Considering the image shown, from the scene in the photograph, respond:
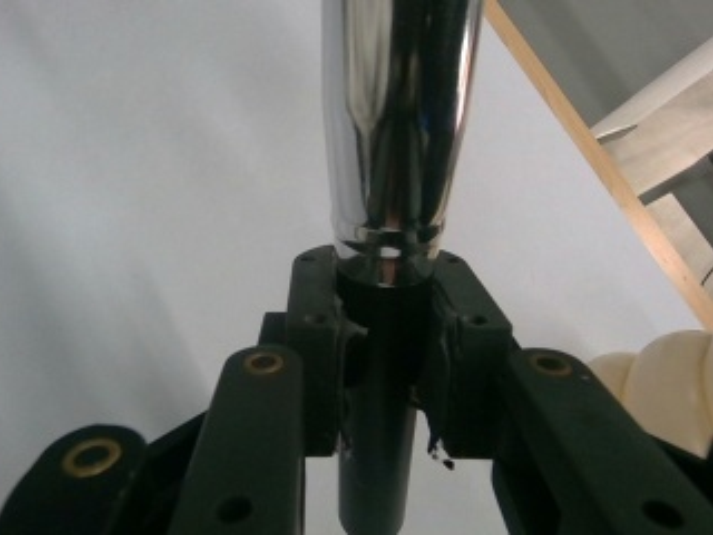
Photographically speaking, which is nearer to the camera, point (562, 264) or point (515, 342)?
point (515, 342)

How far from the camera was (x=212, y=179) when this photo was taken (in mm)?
192

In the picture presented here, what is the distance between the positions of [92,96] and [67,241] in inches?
2.50

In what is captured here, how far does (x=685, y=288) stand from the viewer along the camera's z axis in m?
0.418

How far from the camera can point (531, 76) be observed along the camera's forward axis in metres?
0.452

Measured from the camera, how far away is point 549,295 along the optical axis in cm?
27.5

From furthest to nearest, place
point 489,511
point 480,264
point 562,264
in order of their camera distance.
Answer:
point 562,264 > point 480,264 > point 489,511

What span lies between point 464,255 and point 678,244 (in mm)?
2148

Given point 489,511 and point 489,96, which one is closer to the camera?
point 489,511

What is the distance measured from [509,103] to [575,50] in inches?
58.42

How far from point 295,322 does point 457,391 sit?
0.093 ft

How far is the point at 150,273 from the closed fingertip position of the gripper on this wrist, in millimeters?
89

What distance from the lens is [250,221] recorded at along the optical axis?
0.193 metres

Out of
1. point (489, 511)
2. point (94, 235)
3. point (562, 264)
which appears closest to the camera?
point (94, 235)

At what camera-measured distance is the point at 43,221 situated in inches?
5.96

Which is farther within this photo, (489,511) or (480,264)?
(480,264)

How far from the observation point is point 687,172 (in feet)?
4.942

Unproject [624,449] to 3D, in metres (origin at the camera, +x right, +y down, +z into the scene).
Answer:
(0.031, 0.021, 0.057)

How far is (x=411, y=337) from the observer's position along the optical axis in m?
0.091

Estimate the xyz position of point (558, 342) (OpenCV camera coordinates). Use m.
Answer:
(0.106, 0.039, 0.260)

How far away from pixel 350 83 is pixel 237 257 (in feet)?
0.403

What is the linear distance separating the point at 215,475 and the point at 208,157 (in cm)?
16.7

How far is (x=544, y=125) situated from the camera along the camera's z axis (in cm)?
37.1

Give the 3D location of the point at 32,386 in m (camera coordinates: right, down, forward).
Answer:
(-0.091, 0.034, 0.131)

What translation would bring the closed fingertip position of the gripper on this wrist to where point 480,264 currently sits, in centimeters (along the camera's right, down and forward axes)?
(6.1, -0.8, 14.2)

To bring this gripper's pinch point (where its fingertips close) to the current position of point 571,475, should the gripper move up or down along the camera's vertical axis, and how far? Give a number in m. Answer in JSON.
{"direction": "down", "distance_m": 0.017}

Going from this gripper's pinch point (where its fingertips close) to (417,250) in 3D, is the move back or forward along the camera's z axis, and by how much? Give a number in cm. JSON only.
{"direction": "back", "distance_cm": 2.8}
